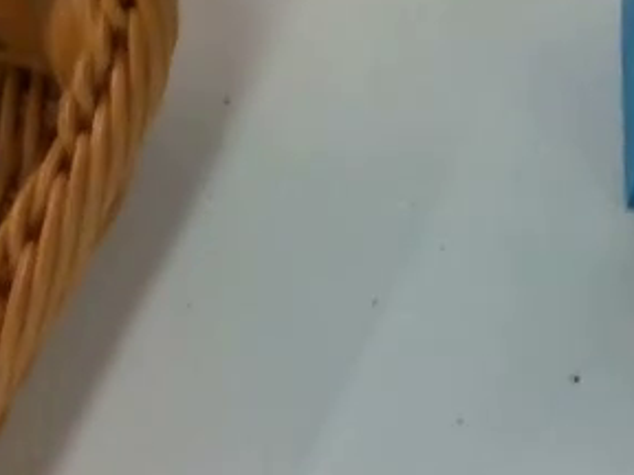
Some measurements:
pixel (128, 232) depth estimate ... 0.302m
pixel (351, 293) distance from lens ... 0.292m
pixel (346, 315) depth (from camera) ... 0.291m
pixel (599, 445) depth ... 0.275m
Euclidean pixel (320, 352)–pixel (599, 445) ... 0.063m
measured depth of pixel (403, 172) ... 0.297m
